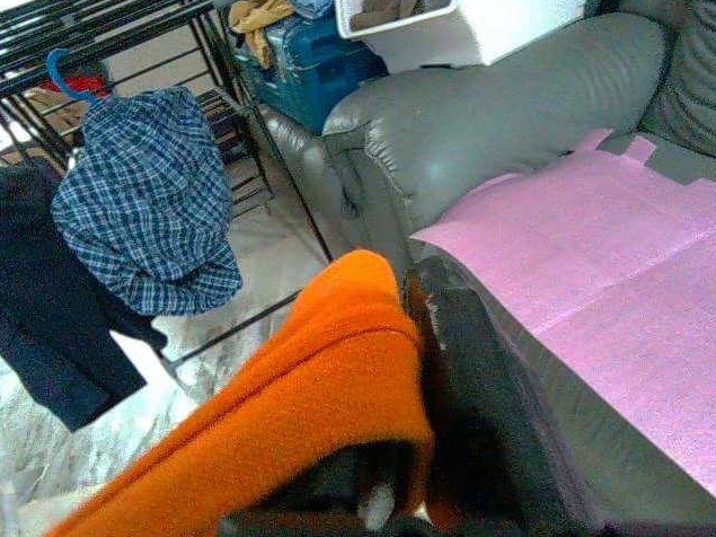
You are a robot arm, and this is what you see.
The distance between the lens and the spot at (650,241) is 0.61m.
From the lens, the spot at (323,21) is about 0.97m away.
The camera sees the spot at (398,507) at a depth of 0.06m.
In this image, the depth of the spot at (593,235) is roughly 0.63m.
